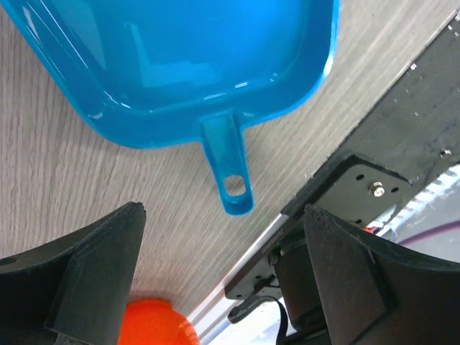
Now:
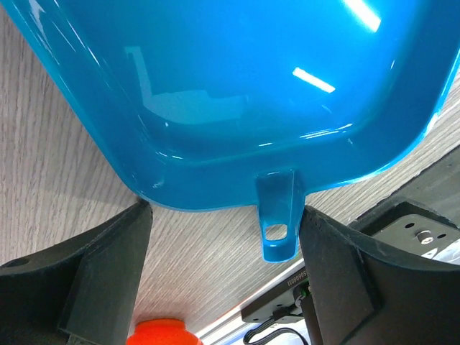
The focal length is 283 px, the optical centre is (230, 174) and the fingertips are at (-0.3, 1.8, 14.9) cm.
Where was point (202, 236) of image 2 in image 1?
[170, 196]
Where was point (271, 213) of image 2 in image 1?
[223, 161]
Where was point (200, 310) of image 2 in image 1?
[184, 287]
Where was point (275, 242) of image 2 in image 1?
[236, 198]
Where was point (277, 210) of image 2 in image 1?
[228, 159]
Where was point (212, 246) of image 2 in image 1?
[182, 208]
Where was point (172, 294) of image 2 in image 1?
[153, 267]
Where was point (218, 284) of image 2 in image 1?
[196, 254]
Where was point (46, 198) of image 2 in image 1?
[24, 155]
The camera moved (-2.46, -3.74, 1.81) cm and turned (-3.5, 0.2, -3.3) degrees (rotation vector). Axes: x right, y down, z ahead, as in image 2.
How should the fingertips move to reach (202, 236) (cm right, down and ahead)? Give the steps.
In image 1: (170, 196)
Lens distortion: small
With the camera's turn undone = (170, 196) rotated by (3.5, -0.2, 3.3) degrees = (168, 175)
Parallax in y = 175 - 236 = -61 px
Pixels from centre = 175 - 174 = 1 px
Depth = (focal length · move down - pixels from centre · move ahead) / parallax = (283 · (-3.74) - 1 · 1.81) / (-61) = (-1058.42 - 1.81) / (-61) = -1060.23 / (-61) = 17.4 cm
Right of the camera = (x - centre x) · depth / focal length = (202 - 230) · 17.4 / 283 = -1.7 cm
Down from the camera = (y - centre y) · depth / focal length = (236 - 174) · 17.4 / 283 = 3.8 cm
From the fingertips = (right, down, depth) - fingertips = (-1.7, 3.8, 17.4) - (-0.3, 1.8, 14.9) = (-1.4, 2.0, 2.5) cm
Would closing now pinch that exact spot? no
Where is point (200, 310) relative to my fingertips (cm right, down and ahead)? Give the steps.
In image 1: (184, 287)
Lens distortion: small
With the camera's turn undone = (184, 287) rotated by (3.5, -0.2, 3.3) degrees = (178, 265)
Parallax in y = 265 - 310 = -45 px
Pixels from centre = 265 - 174 = 91 px
Depth = (focal length · move down - pixels from centre · move ahead) / parallax = (283 · (-3.74) - 91 · 1.81) / (-45) = (-1058.42 - 164.71) / (-45) = -1223.13 / (-45) = 27.2 cm
Right of the camera = (x - centre x) · depth / focal length = (200 - 230) · 27.2 / 283 = -2.9 cm
Down from the camera = (y - centre y) · depth / focal length = (310 - 174) · 27.2 / 283 = 13.1 cm
From the fingertips = (right, down, depth) - fingertips = (-2.9, 13.1, 27.2) - (-0.3, 1.8, 14.9) = (-2.6, 11.3, 12.3) cm
Would closing now pinch that exact spot? no
